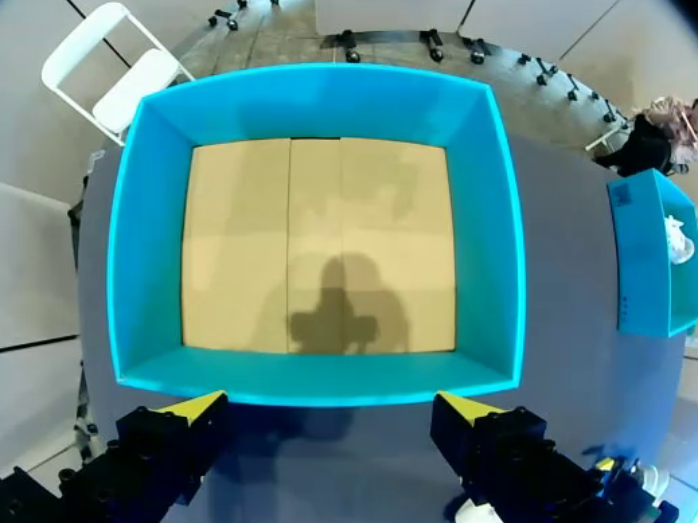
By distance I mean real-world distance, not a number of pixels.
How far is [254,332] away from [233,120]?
0.868ft

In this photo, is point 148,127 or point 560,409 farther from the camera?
point 560,409

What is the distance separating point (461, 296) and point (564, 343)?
9.30 inches

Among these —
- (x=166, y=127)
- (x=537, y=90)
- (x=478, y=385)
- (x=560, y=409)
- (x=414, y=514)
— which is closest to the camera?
(x=478, y=385)

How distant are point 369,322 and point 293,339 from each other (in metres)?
0.093

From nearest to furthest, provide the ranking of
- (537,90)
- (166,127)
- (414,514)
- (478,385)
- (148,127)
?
(478,385)
(148,127)
(166,127)
(414,514)
(537,90)

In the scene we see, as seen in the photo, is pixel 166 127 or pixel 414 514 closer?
pixel 166 127

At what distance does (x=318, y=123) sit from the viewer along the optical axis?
321 millimetres

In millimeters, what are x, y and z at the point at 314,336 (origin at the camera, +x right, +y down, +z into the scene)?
(-42, 90, 330)

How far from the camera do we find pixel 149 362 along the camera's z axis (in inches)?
9.01

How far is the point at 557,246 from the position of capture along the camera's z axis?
0.370 m

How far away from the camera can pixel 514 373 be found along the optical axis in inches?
8.09

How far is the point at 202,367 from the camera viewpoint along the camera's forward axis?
242mm

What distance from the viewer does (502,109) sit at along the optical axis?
1.380 metres

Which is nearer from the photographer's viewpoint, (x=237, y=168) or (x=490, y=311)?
(x=490, y=311)

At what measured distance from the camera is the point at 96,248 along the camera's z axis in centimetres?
32.5

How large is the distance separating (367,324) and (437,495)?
314mm

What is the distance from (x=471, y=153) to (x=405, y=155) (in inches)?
3.80

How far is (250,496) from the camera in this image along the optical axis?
302mm

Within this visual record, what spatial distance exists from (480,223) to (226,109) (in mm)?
310

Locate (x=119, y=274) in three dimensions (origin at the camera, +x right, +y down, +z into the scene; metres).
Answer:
(-0.211, 0.007, 0.200)

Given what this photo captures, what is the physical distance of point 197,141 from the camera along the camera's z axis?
0.332m

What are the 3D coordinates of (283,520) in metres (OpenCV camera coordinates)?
(-0.099, 0.407, 0.300)
